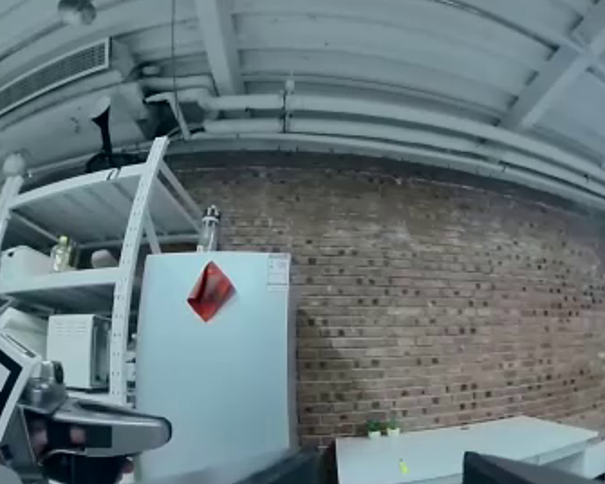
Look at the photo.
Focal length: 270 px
Q1. What's the distance to the surface at (506, 390) from the camera position? Use metres. A rough figure will do. Leave out the unit.
A1. 1.2

Q2. hey which is further back, the surface at (360, 161) or the surface at (409, 295)
A2. surface at (360, 161)

Q3. Distance of the surface at (409, 295) relative to the surface at (262, 102)? Use metres. A rough figure will do. Leave out the unit.
A3. 1.3

Q4. Estimate how far the surface at (531, 356) lies from the surface at (506, 390) in the physical scene. Use metres. A rough figure will do. Leave out the unit.
A4. 0.3

